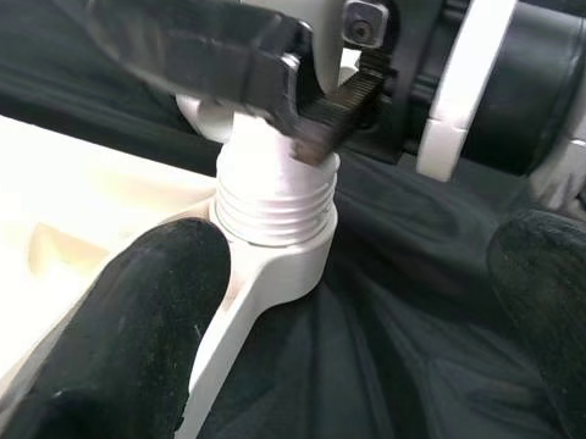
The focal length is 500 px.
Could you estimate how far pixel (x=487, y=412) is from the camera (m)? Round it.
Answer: The camera is 0.21 m from pixel (x=487, y=412).
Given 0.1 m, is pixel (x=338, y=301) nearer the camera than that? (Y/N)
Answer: N
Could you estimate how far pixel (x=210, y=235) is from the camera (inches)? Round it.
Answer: 4 in.
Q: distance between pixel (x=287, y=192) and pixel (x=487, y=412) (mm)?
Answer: Best guess: 125 mm.
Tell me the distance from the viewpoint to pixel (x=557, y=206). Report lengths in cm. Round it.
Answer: 12 cm from the camera.
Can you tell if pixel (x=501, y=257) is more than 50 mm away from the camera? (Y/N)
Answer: Y
